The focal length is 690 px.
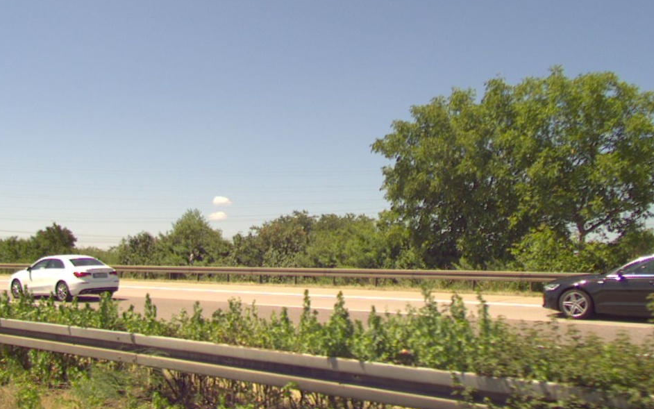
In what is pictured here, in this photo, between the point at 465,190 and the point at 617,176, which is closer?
the point at 617,176

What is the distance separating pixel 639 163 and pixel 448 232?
7.38 metres

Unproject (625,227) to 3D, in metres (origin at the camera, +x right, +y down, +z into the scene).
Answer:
(10.57, 0.83, 25.51)

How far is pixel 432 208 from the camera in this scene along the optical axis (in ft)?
94.7

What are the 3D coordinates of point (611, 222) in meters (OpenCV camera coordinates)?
(9.91, 0.66, 25.06)

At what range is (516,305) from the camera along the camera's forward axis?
19.2 metres

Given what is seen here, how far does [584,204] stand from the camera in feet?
82.6

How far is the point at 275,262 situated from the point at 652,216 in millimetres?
16243

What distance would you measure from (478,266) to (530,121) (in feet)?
18.5

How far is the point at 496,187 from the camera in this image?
2758 centimetres

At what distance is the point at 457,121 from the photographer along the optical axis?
93.6 ft

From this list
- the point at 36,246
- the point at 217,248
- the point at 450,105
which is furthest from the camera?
the point at 36,246

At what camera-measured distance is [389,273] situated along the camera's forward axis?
2603cm

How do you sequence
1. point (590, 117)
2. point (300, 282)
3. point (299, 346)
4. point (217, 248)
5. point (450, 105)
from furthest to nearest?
point (217, 248) → point (300, 282) → point (450, 105) → point (590, 117) → point (299, 346)

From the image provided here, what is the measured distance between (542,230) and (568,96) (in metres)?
4.53

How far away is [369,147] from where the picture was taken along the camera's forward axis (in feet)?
92.7

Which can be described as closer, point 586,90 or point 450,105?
point 586,90

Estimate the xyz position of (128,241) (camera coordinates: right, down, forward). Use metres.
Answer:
(-11.53, 2.07, 39.40)

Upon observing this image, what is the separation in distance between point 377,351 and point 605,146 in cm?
1726

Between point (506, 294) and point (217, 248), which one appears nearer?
point (506, 294)

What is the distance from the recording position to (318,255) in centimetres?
3208

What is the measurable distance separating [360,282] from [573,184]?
8.98 meters

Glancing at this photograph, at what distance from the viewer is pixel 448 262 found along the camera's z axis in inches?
1105
